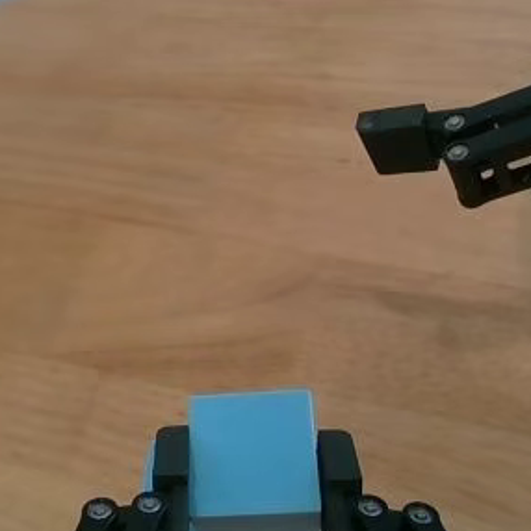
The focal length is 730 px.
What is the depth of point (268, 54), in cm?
39.7
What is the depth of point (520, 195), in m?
0.314
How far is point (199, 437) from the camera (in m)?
0.168
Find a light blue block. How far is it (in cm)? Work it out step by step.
Pixel: (251, 439)
Endpoints: (192, 473), (317, 467)
Apparent size = √((317 - 192)² + (473 - 467)²) = 125 px
Real size ≈ 2.8 cm
Distance from the camera = focal length × real size / apparent size = 730 × 2.8 / 125 = 16.4 cm
